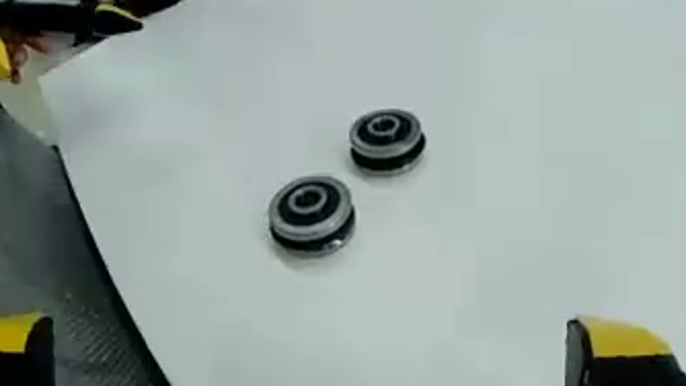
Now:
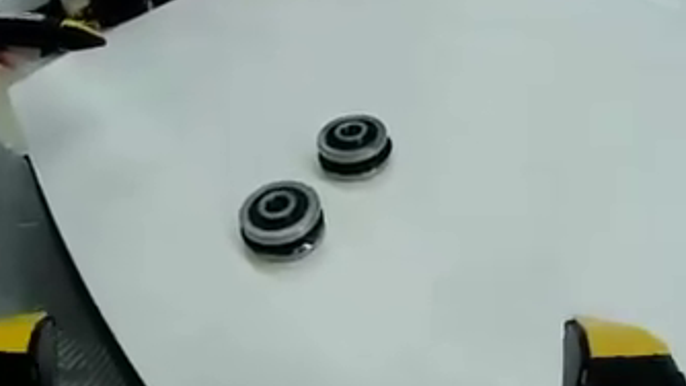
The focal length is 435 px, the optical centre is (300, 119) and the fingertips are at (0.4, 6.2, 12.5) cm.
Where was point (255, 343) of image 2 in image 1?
[281, 340]
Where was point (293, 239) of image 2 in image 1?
[324, 235]
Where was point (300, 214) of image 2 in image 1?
[331, 210]
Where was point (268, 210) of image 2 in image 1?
[298, 205]
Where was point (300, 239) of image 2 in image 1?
[331, 235]
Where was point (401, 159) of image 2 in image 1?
[432, 155]
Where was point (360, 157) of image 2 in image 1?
[392, 152]
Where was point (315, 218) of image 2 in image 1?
[346, 214]
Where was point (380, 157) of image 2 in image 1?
[413, 152]
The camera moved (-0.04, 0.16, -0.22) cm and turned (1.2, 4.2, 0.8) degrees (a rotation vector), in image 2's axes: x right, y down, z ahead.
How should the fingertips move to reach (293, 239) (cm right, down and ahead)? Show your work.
Same point in image 1: (324, 235)
Lens distortion: small
With the camera's turn undone = (324, 235) rotated by (-1.2, -4.2, -0.8) degrees = (294, 245)
Parallax in y = 245 - 239 = 6 px, too small to triangulate
Depth by eye: about 19.9 cm
Right of the camera = (x - centre x) * depth / focal length = (293 - 300) * 19.9 / 435 = -0.3 cm
Down from the camera = (y - centre y) * depth / focal length = (239 - 119) * 19.9 / 435 = 5.5 cm
From the fingertips = (right, down, depth) - fingertips = (-0.3, 5.5, 19.9) - (0.4, 6.2, 12.5) = (-0.7, -0.7, 7.4) cm
Is that point where the fingertips would close? no
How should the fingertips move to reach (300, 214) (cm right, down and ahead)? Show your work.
Same point in image 1: (331, 210)
Lens distortion: small
With the camera's turn undone = (331, 210) rotated by (-1.2, -4.2, -0.8) degrees = (300, 219)
Parallax in y = 219 - 214 = 5 px, too small to triangulate
Depth by eye: about 20.8 cm
Right of the camera = (x - centre x) * depth / focal length = (300 - 300) * 20.8 / 435 = 0.0 cm
Down from the camera = (y - centre y) * depth / focal length = (214 - 119) * 20.8 / 435 = 4.5 cm
From the fingertips = (right, down, depth) - fingertips = (0.0, 4.5, 20.8) - (0.4, 6.2, 12.5) = (-0.4, -1.7, 8.3) cm
Is that point where the fingertips would close? no
